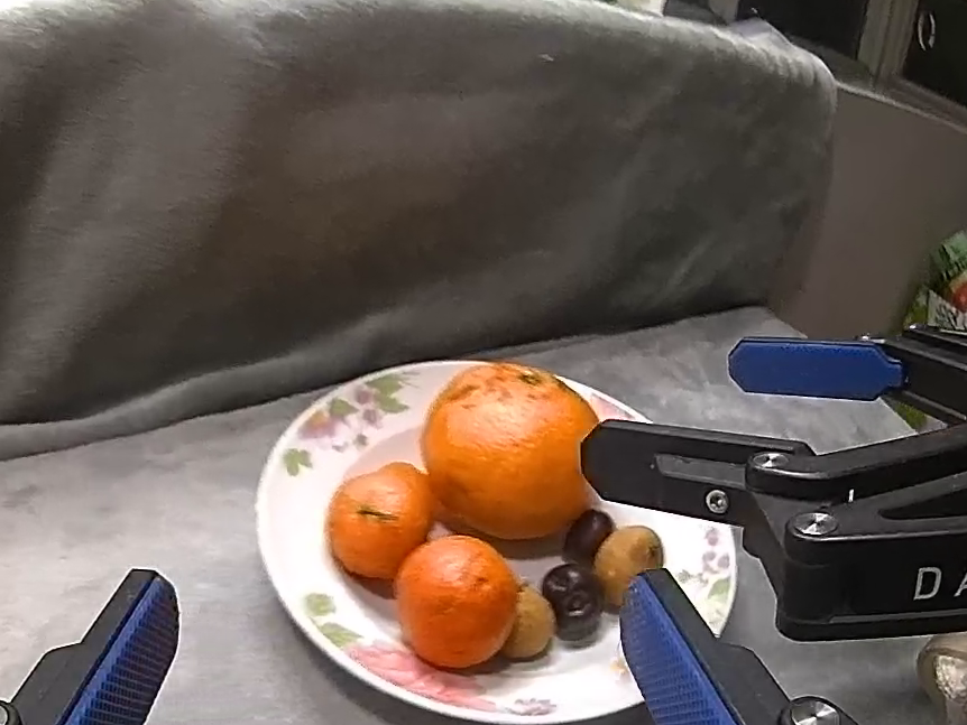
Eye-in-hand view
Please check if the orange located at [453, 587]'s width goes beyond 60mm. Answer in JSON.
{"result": false}
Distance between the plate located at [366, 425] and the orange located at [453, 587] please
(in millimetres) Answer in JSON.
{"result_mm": 110}
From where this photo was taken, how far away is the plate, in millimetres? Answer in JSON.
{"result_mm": 292}
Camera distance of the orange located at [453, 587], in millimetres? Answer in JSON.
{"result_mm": 195}
